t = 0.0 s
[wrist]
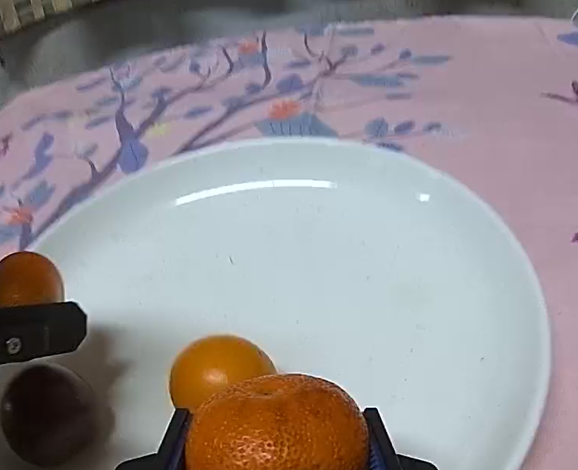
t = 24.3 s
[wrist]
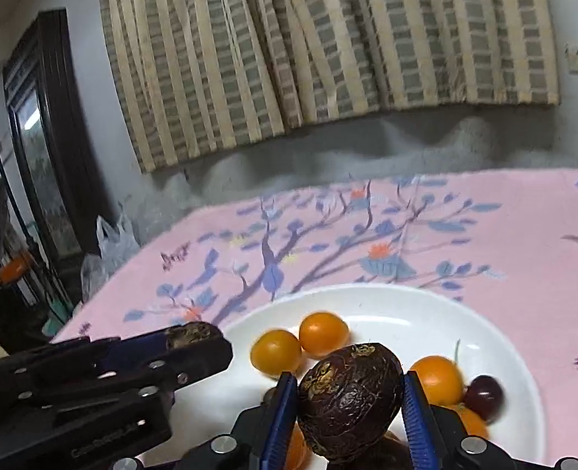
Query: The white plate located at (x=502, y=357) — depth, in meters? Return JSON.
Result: {"answer_m": 0.173}
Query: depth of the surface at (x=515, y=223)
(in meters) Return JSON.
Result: {"answer_m": 0.350}
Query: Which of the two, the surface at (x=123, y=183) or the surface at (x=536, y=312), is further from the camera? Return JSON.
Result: {"answer": "surface at (x=123, y=183)"}
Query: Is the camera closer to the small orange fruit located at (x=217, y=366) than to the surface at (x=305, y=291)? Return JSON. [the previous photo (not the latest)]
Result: {"answer": true}
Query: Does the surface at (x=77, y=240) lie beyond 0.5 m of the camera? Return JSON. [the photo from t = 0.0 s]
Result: {"answer": false}
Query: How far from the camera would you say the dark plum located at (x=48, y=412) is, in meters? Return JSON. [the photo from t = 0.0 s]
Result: {"answer_m": 0.145}
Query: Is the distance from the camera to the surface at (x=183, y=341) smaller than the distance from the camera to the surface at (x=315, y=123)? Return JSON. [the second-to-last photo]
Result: {"answer": true}
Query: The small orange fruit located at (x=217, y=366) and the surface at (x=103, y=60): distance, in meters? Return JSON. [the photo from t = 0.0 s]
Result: {"answer_m": 1.120}
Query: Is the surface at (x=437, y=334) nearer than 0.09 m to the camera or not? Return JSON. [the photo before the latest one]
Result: {"answer": false}
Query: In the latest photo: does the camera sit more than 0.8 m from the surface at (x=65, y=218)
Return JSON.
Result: {"answer": true}
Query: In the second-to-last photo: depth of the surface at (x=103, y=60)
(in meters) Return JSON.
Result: {"answer_m": 1.062}
